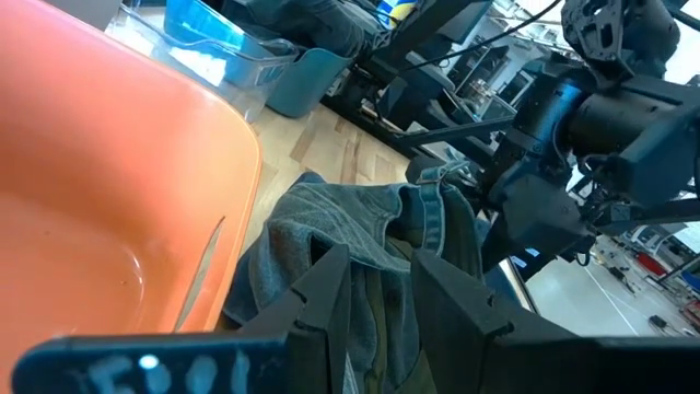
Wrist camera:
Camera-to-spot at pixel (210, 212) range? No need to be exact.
It's roughly 8 inches from the lens.

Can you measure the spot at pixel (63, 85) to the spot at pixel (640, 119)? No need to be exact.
roughly 13 inches

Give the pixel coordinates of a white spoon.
I'd need a view that shows the white spoon, and this one doesn't.

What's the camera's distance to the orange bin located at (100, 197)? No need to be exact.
Around 9 inches.

